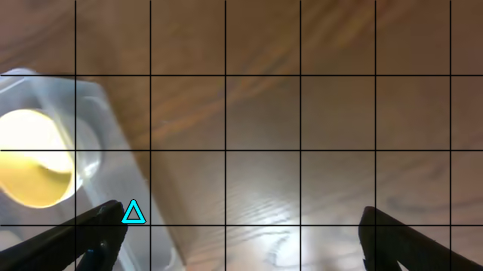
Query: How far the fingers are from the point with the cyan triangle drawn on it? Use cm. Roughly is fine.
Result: Approximately 31 cm
